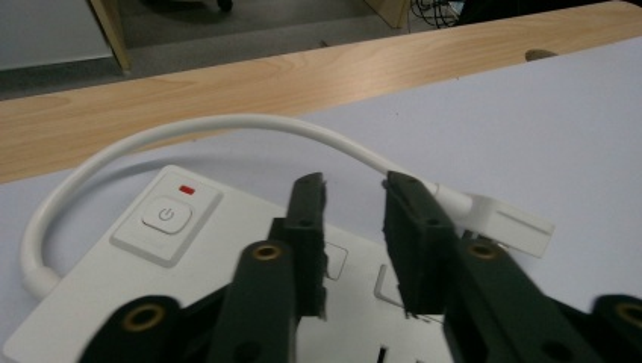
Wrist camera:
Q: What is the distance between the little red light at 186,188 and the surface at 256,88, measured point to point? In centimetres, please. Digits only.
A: 14.2
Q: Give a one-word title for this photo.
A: Electricity
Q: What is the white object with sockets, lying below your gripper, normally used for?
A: It is normally used to supply electricity to several devices from a single outlet.
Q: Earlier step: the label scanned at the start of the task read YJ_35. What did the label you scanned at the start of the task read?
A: It read YJ_35.
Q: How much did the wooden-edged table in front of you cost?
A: I can't tell what the table cost from a photo.
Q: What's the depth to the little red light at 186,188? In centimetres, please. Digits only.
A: 14.2
